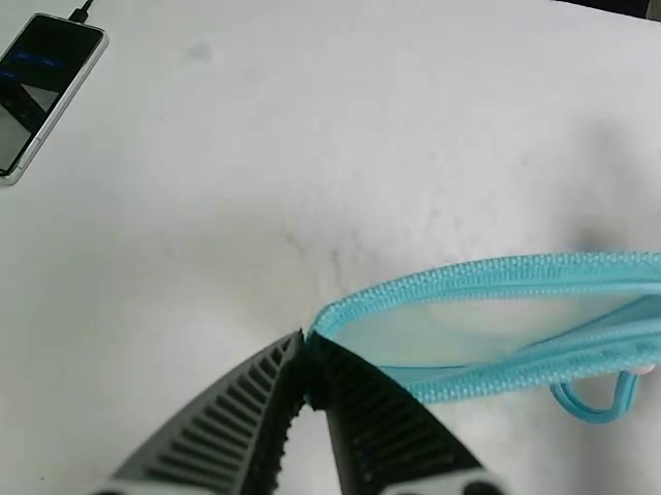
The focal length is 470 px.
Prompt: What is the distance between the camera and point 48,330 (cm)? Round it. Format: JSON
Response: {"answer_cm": 30}

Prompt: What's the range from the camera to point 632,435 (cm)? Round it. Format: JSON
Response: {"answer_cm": 29}

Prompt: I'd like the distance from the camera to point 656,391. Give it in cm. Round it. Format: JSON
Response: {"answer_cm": 29}

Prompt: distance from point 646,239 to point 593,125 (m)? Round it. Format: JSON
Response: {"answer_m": 0.08}

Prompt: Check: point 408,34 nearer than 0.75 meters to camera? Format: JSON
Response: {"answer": true}

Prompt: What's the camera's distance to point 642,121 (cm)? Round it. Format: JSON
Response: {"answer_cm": 32}

